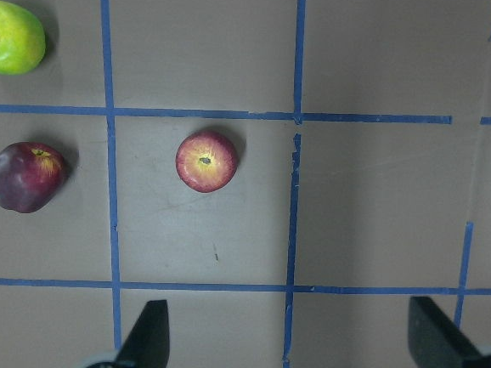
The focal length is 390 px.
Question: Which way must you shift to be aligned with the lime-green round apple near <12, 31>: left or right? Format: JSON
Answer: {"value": "left"}

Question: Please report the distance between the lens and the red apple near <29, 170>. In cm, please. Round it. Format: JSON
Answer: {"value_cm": 45}

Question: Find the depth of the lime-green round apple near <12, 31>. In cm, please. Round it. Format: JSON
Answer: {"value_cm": 43}

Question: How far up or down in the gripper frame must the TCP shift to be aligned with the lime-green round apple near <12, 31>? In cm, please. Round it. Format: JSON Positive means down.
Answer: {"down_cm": -17}

